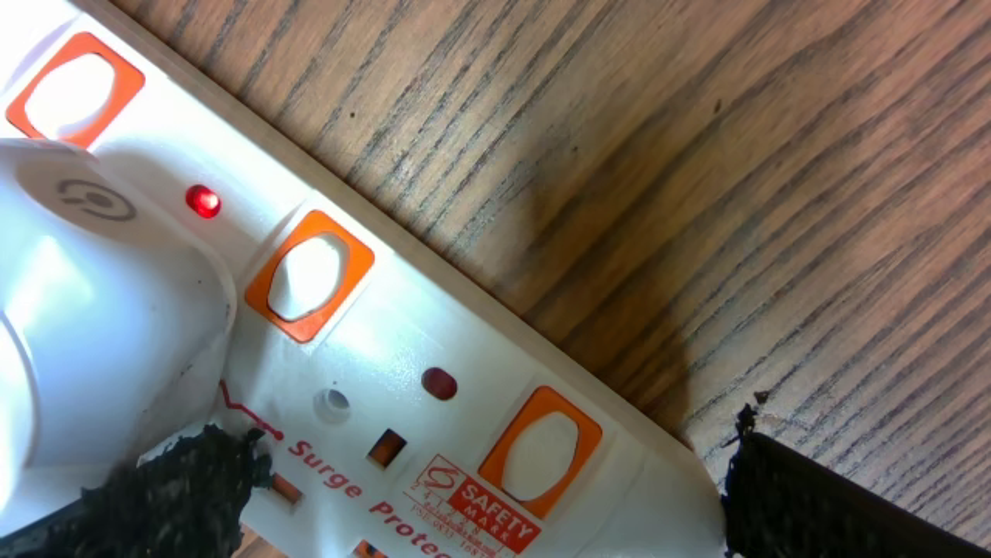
| end effector aim correction toward the orange-framed switch at [548, 409] | right 1.1 cm and up 0.8 cm |
